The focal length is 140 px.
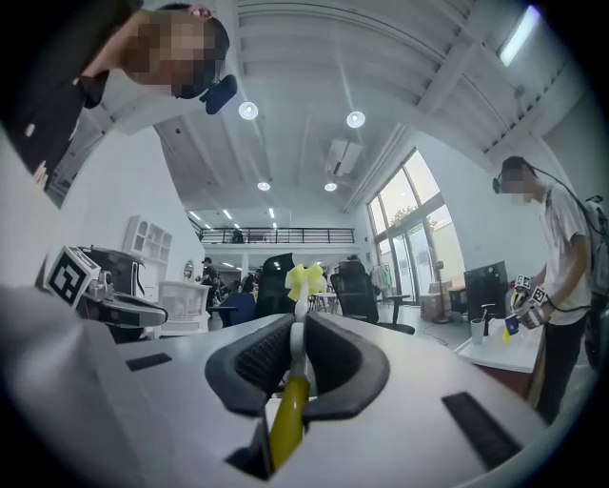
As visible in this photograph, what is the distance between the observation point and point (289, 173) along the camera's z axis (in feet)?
19.10

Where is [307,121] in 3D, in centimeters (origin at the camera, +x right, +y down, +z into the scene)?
(16.5, -380.6, 381.9)

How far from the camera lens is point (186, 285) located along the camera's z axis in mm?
1014

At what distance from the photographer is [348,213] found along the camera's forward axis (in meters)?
7.25

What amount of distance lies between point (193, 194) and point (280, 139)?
5.41 metres

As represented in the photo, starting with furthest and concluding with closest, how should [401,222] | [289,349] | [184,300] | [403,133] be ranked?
[401,222], [403,133], [184,300], [289,349]

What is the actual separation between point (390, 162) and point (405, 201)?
1450 millimetres

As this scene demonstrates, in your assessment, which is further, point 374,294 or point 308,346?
point 374,294

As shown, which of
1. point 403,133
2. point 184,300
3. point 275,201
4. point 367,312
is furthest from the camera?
point 275,201

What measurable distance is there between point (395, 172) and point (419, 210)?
1.83 metres

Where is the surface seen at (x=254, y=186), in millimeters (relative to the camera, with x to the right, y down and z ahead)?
(-2258, -2527, 6291)

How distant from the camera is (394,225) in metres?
4.56

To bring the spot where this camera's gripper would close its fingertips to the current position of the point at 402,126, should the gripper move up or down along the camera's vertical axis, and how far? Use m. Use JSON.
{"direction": "up", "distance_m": 3.211}

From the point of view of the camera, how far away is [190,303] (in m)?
1.06

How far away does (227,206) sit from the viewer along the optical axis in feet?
23.04

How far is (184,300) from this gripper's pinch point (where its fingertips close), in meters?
1.48

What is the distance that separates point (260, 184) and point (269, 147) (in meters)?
1.54

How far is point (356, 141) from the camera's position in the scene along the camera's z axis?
13.503ft

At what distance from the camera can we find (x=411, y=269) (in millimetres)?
3770

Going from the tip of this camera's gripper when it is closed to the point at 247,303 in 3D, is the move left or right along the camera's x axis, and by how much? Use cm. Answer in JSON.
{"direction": "left", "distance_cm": 56.8}

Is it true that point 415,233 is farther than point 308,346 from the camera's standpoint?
Yes

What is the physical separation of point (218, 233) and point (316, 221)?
5.05 m

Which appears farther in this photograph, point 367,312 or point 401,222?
point 401,222

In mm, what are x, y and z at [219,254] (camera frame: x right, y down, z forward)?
(-3875, 641, 6092)

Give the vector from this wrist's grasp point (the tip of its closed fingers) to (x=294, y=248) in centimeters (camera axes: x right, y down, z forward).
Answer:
(-36.4, 31.0, 631.3)

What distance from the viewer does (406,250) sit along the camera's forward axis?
401.4cm

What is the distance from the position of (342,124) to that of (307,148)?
4.886 feet
